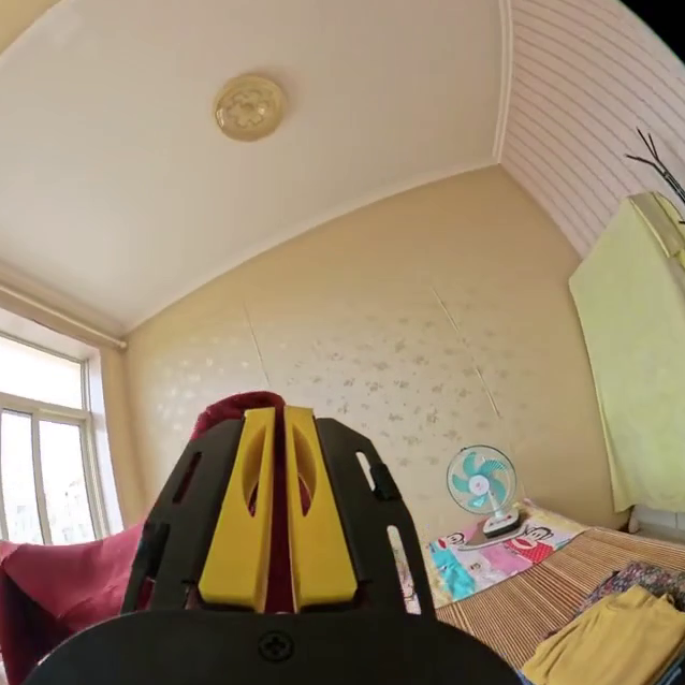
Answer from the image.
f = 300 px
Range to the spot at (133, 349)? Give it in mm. 2290 millimeters
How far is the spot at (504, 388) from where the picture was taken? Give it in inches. 76 inches
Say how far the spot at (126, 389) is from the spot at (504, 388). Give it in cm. 301 centimeters
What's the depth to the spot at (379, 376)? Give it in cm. 205 centimeters
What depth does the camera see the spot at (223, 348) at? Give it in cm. 219 centimeters
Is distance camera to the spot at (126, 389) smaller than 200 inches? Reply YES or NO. YES
